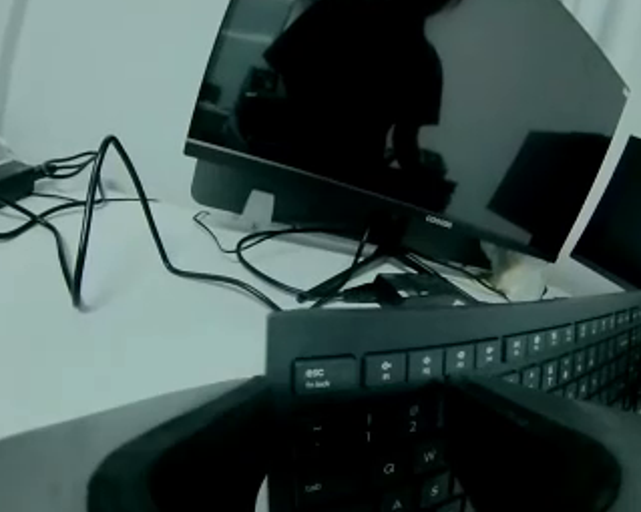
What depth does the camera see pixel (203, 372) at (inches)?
7.9
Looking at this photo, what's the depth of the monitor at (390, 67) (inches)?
10.8
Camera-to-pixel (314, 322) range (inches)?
4.0
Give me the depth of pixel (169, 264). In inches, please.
11.2
